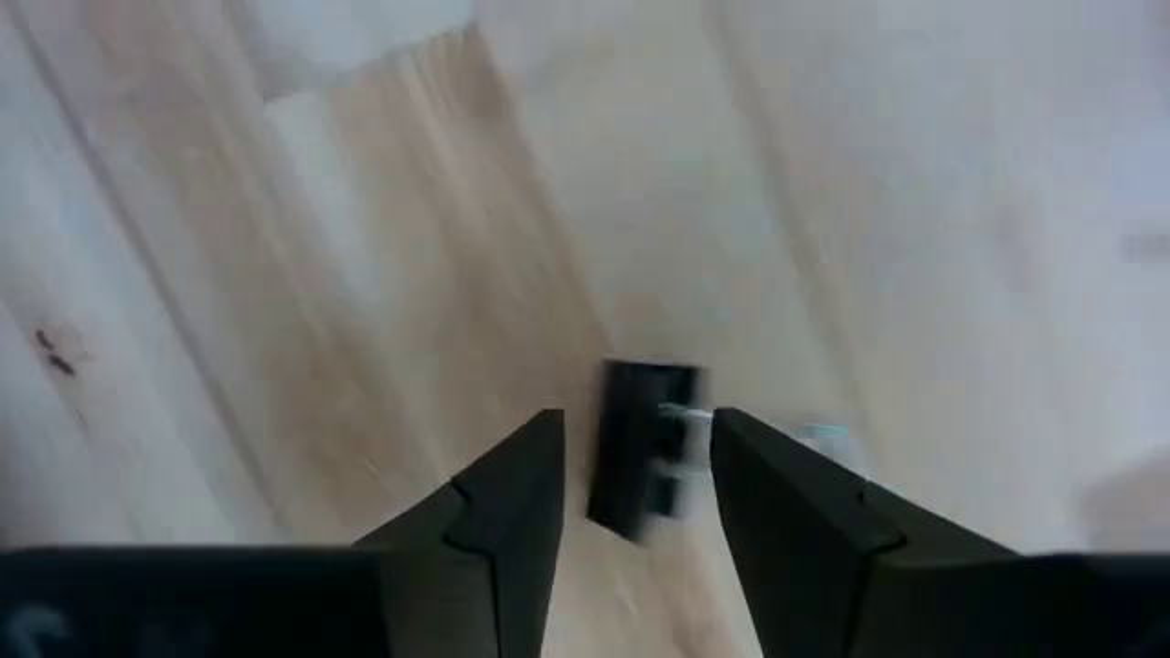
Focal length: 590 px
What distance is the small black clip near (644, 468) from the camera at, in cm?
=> The depth is 12.0 cm.
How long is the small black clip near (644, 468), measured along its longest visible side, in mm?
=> Around 37 mm long.
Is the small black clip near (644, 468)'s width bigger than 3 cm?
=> No
